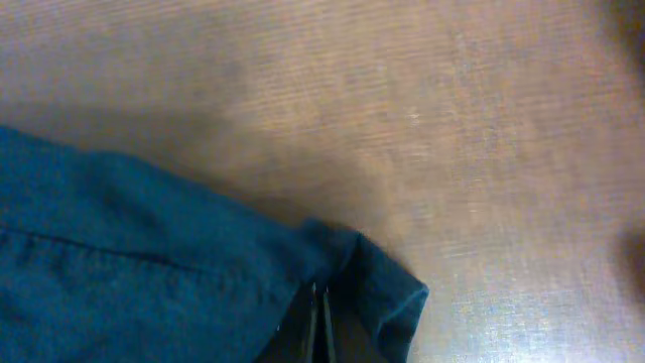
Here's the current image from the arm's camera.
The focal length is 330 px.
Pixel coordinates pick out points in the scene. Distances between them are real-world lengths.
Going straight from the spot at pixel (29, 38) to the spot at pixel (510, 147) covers 18.8 cm.
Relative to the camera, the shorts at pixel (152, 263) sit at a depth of 11.2 cm.
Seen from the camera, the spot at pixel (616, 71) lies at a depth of 10.6 cm.
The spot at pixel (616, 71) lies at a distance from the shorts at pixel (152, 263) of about 16.7 cm.
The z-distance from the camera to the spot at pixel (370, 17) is 11.8 cm.
